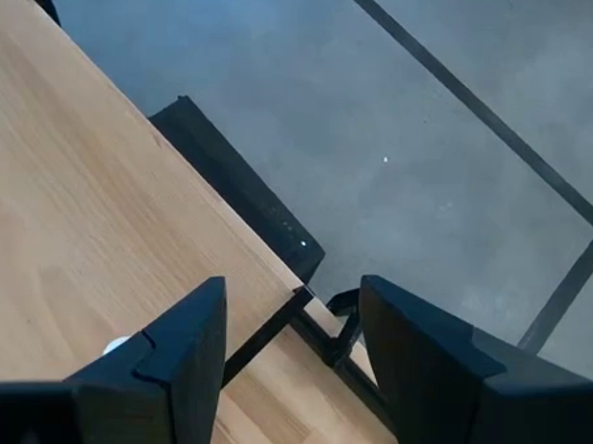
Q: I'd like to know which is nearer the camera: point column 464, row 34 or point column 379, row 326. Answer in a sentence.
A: Of point column 464, row 34 and point column 379, row 326, nearest the camera position is point column 379, row 326.
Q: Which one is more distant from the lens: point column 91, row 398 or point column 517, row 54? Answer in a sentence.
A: Comparing how far point column 91, row 398 and point column 517, row 54 are from the camera, the farther is point column 517, row 54.
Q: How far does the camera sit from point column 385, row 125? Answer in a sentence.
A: The camera is separated from point column 385, row 125 by 1.6 meters.
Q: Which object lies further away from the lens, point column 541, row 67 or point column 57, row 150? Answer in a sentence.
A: Of the pair point column 541, row 67 and point column 57, row 150, the one farther out is point column 541, row 67.
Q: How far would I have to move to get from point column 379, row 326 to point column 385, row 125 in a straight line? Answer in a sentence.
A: Taking depth into account, point column 379, row 326 and point column 385, row 125 are 1.6 meters apart.
